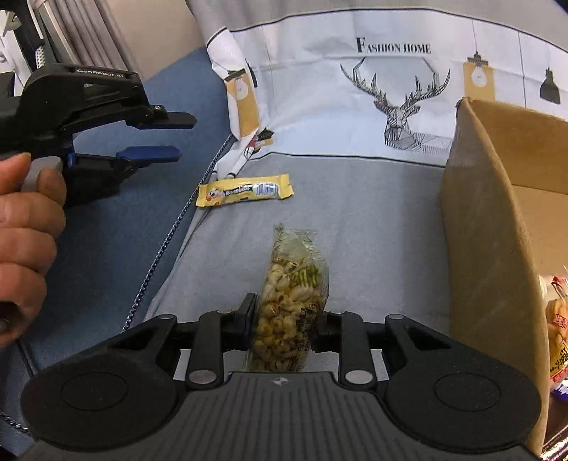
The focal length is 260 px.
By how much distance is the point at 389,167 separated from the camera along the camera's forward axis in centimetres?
32.2

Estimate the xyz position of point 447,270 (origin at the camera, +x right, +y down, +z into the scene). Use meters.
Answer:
(0.165, 0.032, 0.226)

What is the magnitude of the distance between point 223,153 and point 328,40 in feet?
0.886

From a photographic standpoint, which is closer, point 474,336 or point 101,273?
point 474,336

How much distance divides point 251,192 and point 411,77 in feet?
1.090

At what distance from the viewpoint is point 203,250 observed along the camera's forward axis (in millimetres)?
306

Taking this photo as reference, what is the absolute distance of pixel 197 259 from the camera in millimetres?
299

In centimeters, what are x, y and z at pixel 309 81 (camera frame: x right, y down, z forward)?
(4.7, -27.7, 40.6)

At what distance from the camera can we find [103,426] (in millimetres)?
33

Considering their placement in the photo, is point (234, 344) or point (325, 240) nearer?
point (234, 344)

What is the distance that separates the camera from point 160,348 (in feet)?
0.226

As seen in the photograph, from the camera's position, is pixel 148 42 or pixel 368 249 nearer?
pixel 368 249

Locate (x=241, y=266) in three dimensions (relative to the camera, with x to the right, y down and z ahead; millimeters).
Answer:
(-44, 31, 282)

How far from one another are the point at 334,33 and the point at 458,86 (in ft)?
0.749

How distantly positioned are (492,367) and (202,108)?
384 mm

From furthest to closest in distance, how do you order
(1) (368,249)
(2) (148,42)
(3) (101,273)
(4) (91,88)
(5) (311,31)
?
(2) (148,42) > (5) (311,31) > (1) (368,249) > (3) (101,273) > (4) (91,88)

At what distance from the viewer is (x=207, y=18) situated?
0.319 m

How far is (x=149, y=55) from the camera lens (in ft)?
2.012

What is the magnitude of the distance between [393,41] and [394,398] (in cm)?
48.1

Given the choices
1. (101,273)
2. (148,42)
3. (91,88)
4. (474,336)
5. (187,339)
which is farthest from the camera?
(148,42)

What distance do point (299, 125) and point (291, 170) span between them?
0.406 ft

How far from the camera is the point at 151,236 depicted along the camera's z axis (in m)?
0.254

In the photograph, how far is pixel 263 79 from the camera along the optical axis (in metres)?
0.426
